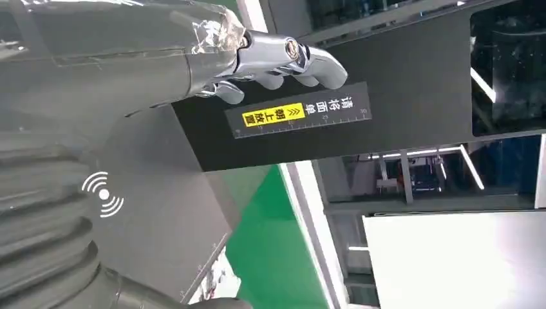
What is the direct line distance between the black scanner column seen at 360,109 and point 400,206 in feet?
9.0 ft

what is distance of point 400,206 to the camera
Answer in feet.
9.1 ft

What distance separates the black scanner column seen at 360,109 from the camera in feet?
1.1 ft

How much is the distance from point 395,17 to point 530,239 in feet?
7.2 ft

